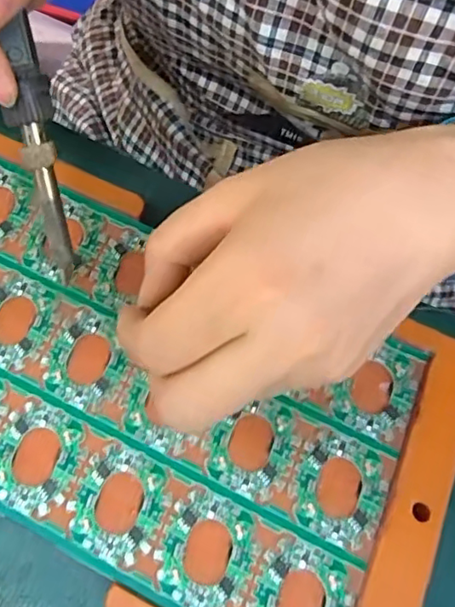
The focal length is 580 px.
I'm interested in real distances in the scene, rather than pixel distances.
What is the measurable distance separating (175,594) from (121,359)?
0.081 metres

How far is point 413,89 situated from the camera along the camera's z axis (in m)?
0.200

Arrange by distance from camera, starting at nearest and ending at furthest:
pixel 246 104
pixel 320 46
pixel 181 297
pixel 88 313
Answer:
pixel 181 297 → pixel 320 46 → pixel 88 313 → pixel 246 104

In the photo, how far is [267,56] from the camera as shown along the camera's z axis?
219mm

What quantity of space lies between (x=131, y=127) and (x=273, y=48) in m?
0.160

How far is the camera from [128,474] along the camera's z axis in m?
0.217

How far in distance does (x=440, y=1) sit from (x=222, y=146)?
0.574 feet

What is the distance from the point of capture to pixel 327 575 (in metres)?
0.218

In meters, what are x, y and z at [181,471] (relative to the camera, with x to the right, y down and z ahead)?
(-0.018, 0.059, 0.221)

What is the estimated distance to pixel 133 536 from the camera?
0.212 metres

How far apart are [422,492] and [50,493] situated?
0.132 meters

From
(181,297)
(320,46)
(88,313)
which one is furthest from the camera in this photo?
(88,313)

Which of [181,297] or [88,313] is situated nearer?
[181,297]

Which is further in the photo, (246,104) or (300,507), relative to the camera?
(246,104)

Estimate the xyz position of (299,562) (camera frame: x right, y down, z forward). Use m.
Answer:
(0.023, 0.086, 0.218)

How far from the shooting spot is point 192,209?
7.68 inches

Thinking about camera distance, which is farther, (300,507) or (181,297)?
(300,507)

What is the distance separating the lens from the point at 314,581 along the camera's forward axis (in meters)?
0.217

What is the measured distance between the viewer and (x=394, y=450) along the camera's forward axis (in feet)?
0.771

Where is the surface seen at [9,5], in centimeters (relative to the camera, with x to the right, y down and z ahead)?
(-7.0, -9.7, 16.8)

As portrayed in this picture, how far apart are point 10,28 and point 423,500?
218mm

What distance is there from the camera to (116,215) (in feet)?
0.801

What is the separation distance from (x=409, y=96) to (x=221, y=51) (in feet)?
0.276
